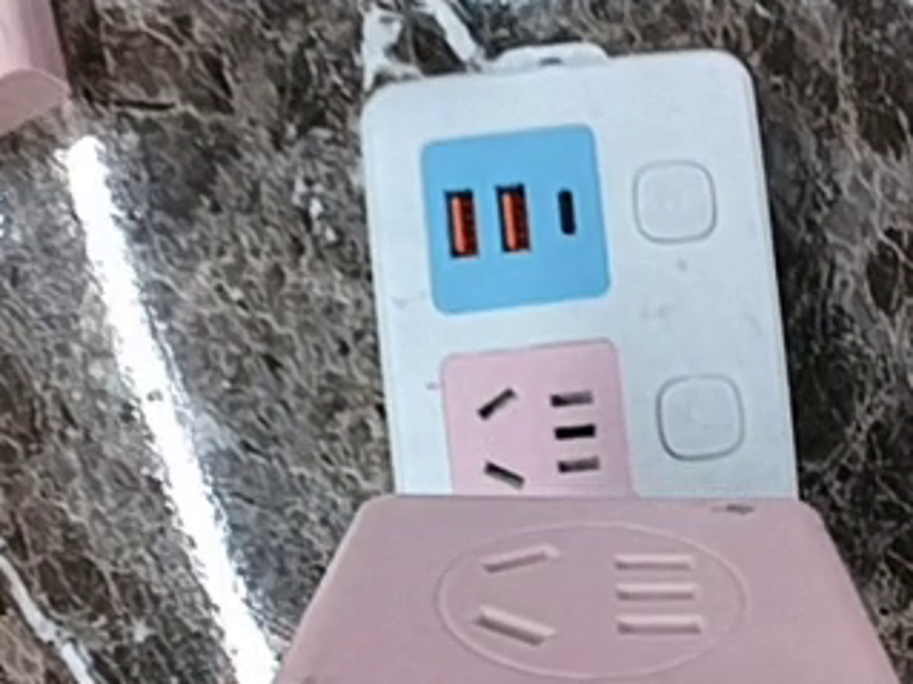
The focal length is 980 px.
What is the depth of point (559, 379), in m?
0.186
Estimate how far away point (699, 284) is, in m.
0.185
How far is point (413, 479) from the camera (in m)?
0.186
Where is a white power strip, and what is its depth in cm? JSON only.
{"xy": [568, 198], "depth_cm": 18.5}
